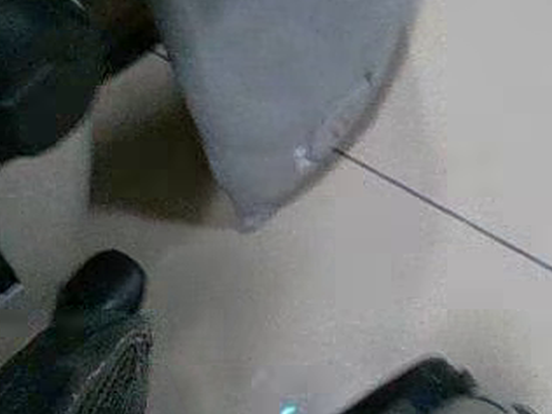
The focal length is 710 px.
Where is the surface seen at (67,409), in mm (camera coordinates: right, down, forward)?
(-21, 20, 71)

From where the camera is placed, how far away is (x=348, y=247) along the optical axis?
0.61 meters

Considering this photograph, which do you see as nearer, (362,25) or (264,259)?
(362,25)

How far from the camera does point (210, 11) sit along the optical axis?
42.5 centimetres

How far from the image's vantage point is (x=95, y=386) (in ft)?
0.25

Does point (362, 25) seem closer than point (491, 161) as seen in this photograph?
Yes

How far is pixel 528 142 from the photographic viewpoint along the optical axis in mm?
609

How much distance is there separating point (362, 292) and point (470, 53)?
0.24m

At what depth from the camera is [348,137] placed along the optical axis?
0.64m

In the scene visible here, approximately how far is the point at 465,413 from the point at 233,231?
0.42 metres

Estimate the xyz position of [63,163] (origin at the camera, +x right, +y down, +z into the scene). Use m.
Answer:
(-0.126, -0.025, 0.442)

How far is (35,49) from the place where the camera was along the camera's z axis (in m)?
0.36

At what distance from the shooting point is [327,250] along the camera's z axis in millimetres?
611

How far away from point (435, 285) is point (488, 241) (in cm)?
5.8

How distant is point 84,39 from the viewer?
0.39m

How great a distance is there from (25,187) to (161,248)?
0.712 feet

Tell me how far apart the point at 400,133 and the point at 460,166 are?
6.0 cm

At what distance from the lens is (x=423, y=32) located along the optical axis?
65.5 centimetres

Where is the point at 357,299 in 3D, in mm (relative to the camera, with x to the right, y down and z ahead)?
(69, 79, 594)

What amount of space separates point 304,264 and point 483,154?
0.597 feet
